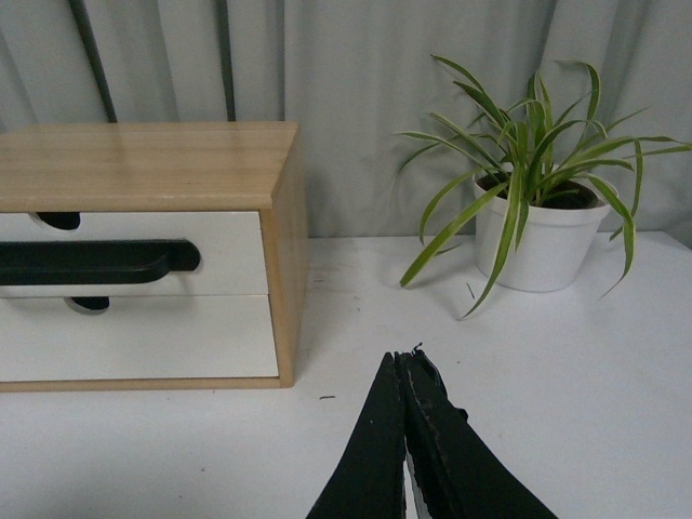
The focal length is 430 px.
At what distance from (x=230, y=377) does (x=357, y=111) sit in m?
0.39

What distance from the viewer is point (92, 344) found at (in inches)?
15.73

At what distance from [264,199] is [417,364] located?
255 mm

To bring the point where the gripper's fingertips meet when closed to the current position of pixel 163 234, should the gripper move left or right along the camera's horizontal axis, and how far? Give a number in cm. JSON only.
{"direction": "left", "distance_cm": 15.3}

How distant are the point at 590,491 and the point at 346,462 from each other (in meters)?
0.37

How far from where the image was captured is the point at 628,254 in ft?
1.44

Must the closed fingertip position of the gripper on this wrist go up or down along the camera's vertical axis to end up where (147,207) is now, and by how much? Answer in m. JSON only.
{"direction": "up", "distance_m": 0.067}

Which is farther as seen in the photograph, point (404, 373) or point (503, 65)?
point (503, 65)

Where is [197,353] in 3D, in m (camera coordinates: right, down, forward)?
(-0.141, 0.084, 0.407)

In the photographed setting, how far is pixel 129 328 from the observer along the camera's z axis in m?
0.39

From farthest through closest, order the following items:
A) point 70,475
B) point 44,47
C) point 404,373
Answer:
point 44,47
point 70,475
point 404,373

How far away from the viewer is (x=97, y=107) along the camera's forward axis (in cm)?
56.7

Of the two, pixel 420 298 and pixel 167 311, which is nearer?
pixel 167 311

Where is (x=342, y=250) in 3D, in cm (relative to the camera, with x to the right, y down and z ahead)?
(-0.7, -2.3, 68.5)

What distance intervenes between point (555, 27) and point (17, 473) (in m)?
0.73

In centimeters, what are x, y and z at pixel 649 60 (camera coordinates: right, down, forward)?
(38.6, -26.1, 54.4)

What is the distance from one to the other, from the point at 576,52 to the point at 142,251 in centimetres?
56.6

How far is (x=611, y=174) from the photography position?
62.7 cm

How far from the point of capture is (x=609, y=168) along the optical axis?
24.24 inches

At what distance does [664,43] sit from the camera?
0.53 m

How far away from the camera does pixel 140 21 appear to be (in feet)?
1.71

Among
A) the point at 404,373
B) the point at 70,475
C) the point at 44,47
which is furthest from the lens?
the point at 44,47

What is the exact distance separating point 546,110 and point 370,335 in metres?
0.36

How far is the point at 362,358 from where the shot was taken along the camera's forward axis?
0.47m

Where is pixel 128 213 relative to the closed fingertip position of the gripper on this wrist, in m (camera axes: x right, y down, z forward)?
(-0.177, -0.062, 0.231)

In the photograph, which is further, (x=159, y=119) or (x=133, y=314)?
(x=159, y=119)

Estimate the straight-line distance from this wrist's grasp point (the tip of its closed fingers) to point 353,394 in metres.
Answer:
0.35
